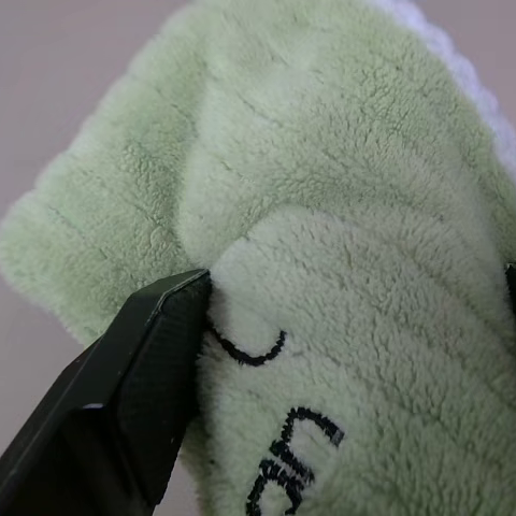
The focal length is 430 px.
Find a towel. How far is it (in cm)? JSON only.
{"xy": [334, 161], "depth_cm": 8.9}
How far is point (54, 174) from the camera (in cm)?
10.2
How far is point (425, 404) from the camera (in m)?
0.07
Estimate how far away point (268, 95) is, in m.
0.10
